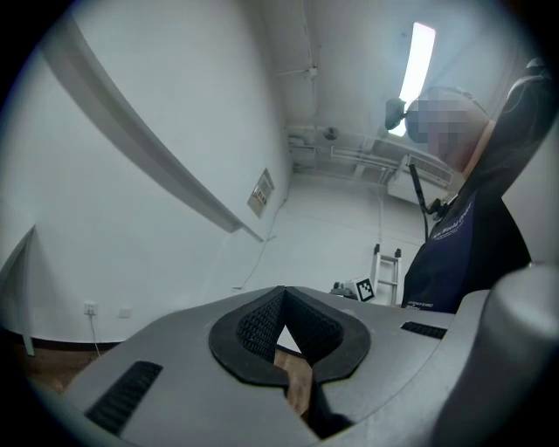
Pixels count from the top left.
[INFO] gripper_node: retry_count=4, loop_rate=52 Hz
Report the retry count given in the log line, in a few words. 4 retries
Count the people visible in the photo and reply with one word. One
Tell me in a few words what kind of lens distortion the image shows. Strong wide-angle, fisheye-like distortion
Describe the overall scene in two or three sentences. A wide-angle view looks up past a grey gripper with dark textured jaws into a room with plain white walls. A person in dark clothing with a blurred face leans in on the right, beneath a bright ceiling light. A ladder and a black-and-white square marker are visible toward the back.
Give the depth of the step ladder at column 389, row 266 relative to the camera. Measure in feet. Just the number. 5.7
